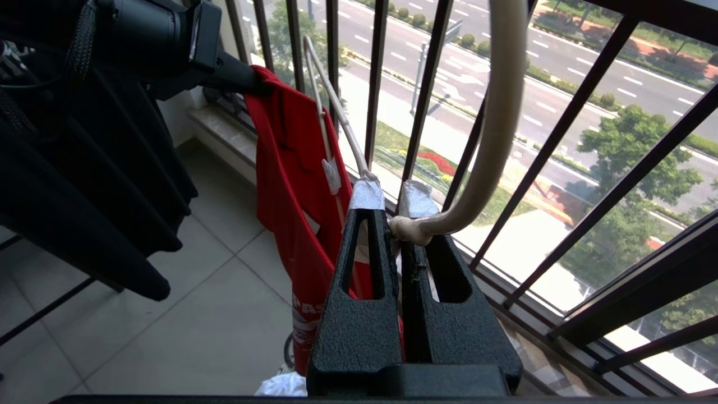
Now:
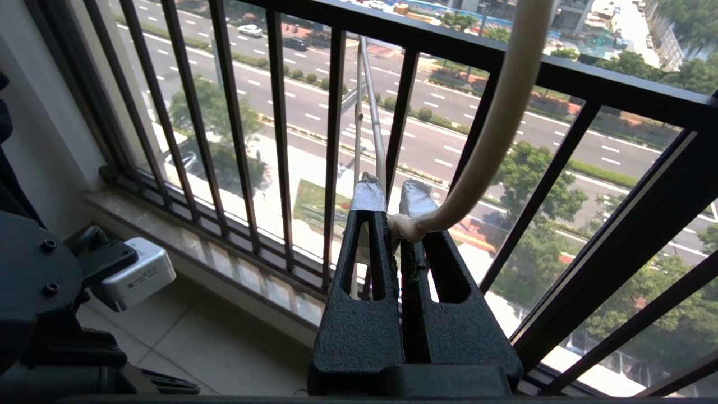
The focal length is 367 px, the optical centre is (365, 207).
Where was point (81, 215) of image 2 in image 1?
[185, 129]
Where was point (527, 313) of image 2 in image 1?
[592, 293]
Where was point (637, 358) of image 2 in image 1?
[713, 363]
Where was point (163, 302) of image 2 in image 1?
[246, 215]
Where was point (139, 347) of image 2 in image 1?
[225, 251]
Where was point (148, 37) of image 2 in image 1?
out of view
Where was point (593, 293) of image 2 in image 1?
[679, 286]
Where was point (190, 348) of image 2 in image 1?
[264, 261]
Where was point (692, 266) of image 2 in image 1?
out of view
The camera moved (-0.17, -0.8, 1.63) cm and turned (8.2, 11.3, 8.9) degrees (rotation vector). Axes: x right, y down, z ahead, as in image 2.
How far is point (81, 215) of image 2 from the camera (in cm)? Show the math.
Same point in image 1: (185, 129)
Lens distortion: small
Without the rotation = (185, 129) rotated by (-8.2, -11.3, -8.9) degrees = (81, 214)
Disparity in y = 214 − 215 = -1 px, too small to triangulate
Depth by eye ≈ 139.5 cm
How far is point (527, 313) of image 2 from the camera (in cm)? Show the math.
Same point in image 1: (592, 293)
Lens distortion: small
Without the rotation = (592, 293) rotated by (-8.2, -11.3, -8.9) degrees = (521, 310)
Disparity in x = 521 − 527 = -6 px, too small to triangulate
Depth by eye ≈ 87.8 cm
